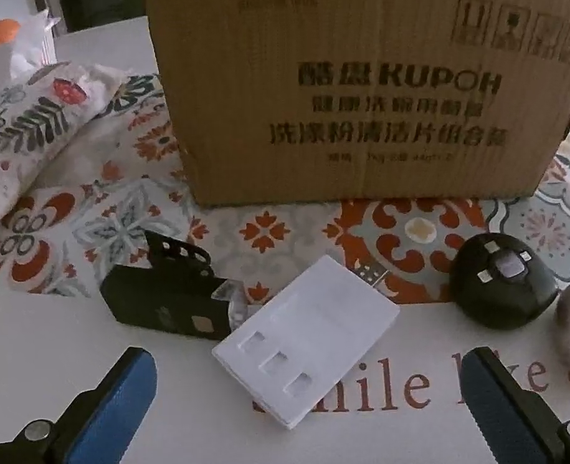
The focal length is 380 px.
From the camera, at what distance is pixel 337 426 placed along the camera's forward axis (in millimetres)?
149

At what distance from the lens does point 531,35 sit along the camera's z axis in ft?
0.46

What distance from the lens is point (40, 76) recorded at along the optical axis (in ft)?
0.92

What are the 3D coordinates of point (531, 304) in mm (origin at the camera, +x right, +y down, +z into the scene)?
(119, 34, 155)

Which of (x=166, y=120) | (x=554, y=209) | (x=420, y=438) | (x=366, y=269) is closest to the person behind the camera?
(x=420, y=438)

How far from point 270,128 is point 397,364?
0.13 meters

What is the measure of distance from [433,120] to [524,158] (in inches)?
2.84

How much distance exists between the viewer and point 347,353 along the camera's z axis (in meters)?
0.16

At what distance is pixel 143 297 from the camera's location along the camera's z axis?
16.9cm

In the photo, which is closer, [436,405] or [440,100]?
[436,405]

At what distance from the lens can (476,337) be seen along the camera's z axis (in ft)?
0.56

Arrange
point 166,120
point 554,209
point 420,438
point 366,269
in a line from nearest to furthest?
point 420,438, point 366,269, point 554,209, point 166,120

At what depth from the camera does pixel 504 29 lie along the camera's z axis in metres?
0.14

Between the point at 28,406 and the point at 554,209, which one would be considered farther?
the point at 554,209

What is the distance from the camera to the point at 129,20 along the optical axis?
23.47 inches

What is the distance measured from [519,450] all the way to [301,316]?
0.377ft

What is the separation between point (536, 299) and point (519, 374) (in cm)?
3.9

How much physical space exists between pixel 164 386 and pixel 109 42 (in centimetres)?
56.5

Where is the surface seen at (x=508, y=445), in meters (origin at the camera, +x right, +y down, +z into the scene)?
(0.052, 0.050, 0.069)

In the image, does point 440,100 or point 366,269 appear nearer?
point 440,100

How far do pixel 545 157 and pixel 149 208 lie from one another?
261 millimetres

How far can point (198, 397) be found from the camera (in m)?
0.16

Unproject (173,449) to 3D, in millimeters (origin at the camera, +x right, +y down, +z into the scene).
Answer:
(-51, 96, 145)
